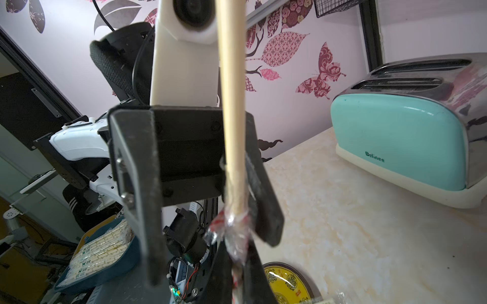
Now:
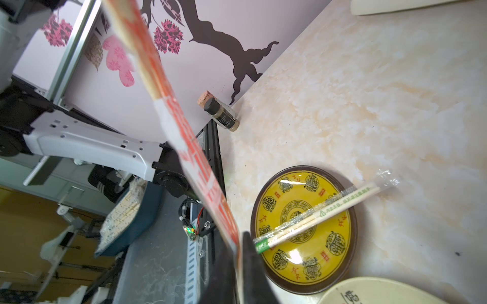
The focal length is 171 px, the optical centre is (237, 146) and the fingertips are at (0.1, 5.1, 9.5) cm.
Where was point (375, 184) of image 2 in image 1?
[333, 301]
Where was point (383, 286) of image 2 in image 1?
out of view
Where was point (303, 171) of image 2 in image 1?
[286, 269]
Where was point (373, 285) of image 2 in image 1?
out of view
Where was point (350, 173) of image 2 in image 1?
[320, 284]
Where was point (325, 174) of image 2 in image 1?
[302, 279]
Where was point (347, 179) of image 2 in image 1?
[317, 288]
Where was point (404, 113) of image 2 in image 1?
[358, 249]
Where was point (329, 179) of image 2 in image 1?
[304, 284]
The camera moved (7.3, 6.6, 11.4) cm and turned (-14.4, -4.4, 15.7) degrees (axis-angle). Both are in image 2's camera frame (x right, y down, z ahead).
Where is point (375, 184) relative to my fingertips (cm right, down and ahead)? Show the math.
In image 1: (333, 301)
Lens distortion: small, but non-square pixels can throw off triangulation
Estimated depth ≈ 18.2 cm
Right of the camera = (x − centre x) × depth ÷ focal length = (375 − 237) × 18.2 ÷ 171 = 14.7 cm
Down from the camera = (y − centre y) × depth ÷ focal length = (184 − 146) × 18.2 ÷ 171 = 4.0 cm
From the fingertips = (right, down, depth) − fingertips = (14.7, 4.0, 18.2) − (0.1, 5.1, 9.5) = (14.6, -1.1, 8.7) cm
Would closing now pinch that exact spot? no
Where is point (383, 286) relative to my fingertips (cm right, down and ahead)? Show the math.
In image 1: out of view, so can't triangulate
Estimated depth ≈ 14.8 cm
Right of the camera ≈ 12.7 cm
Down from the camera ≈ 11.4 cm
From the fingertips = (right, down, depth) − fingertips = (12.7, 11.4, 14.8) − (0.1, 5.1, 9.5) = (12.6, 6.3, 5.3) cm
Would closing now pinch that exact spot? no
